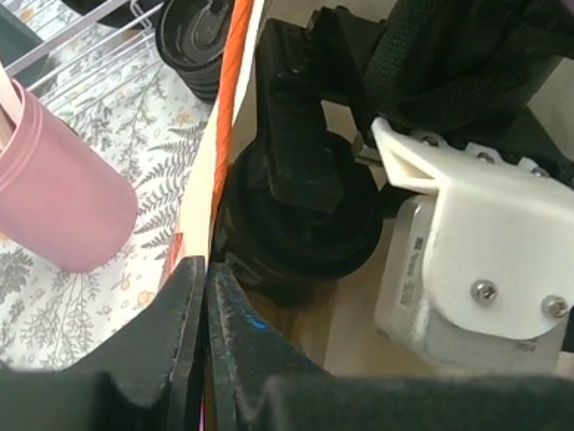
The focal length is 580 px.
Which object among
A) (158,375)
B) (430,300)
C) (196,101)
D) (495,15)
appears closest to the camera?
(158,375)

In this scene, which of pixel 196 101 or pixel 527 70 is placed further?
pixel 196 101

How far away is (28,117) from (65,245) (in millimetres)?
120

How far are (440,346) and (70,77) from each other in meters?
0.603

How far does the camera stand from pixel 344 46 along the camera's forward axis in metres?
0.217

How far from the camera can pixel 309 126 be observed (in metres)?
0.206

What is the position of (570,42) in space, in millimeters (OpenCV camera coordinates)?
(84, -52, 183)

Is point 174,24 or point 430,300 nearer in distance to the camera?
point 430,300

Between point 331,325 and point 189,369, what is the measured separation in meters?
0.282

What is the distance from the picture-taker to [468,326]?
143 mm

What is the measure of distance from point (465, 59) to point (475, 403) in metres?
0.170

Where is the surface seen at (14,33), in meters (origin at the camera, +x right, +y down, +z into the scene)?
(-0.300, -0.201, 0.599)

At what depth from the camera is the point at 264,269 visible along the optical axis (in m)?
0.305

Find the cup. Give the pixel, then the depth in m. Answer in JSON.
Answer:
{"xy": [300, 232], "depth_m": 0.297}

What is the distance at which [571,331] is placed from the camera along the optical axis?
0.154 m

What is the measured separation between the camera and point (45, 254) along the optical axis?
1.577 ft

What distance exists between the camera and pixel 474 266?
143mm

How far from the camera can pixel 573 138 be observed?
0.234 meters
